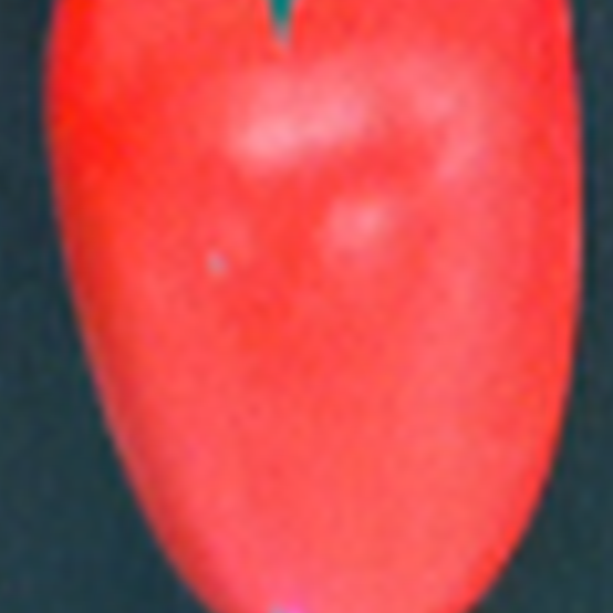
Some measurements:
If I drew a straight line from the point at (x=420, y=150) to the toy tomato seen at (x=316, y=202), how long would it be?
Straight line: 0.010 metres.

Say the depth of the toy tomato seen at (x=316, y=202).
0.111 metres from the camera.

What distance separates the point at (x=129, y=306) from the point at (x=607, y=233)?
That's roughly 0.062 metres.

